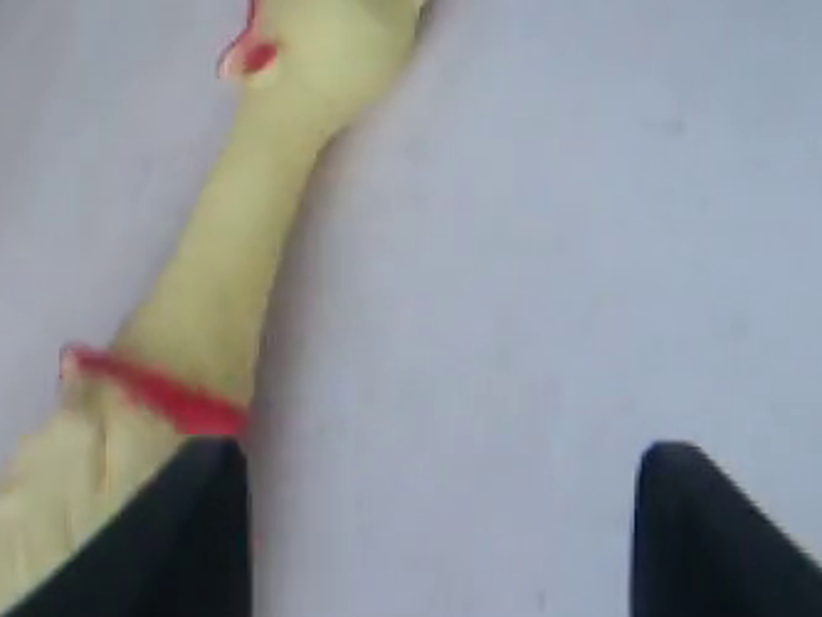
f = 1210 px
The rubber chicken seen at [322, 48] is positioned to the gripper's left.
